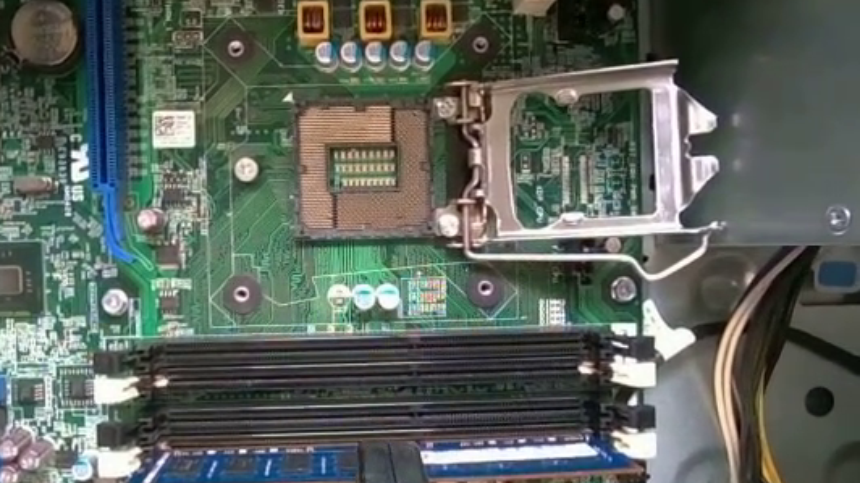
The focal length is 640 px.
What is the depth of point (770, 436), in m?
0.212
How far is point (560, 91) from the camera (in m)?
0.184
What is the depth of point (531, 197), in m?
0.198
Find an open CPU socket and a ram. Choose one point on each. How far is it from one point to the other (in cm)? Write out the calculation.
Open CPU socket: at (359, 172), depth: about 19.6 cm
Ram: at (246, 464), depth: about 17.6 cm
Difference across the image: about 8.9 cm
Depth difference = 19.6 - 17.6 = 2.0 cm
Total distance = sqrt(difference across the image^2 + depth difference^2) = sqrt(8.9^2 + 2.0^2) = 9.1 cm
